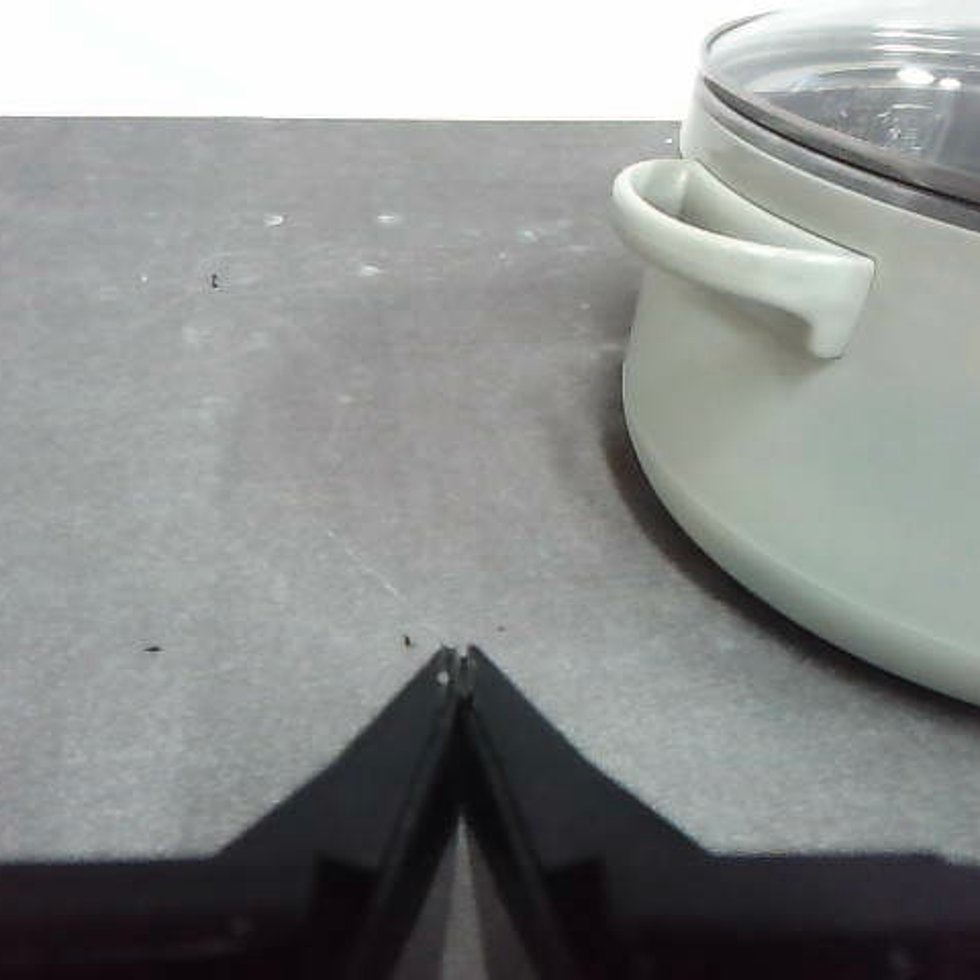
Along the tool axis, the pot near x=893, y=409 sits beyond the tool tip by 8.9 cm.
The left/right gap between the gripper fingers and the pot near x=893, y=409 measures 9.8 cm right.
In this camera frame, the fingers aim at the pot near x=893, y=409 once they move up.
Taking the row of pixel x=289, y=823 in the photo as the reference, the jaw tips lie above it.
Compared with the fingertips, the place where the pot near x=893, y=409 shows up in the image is higher.
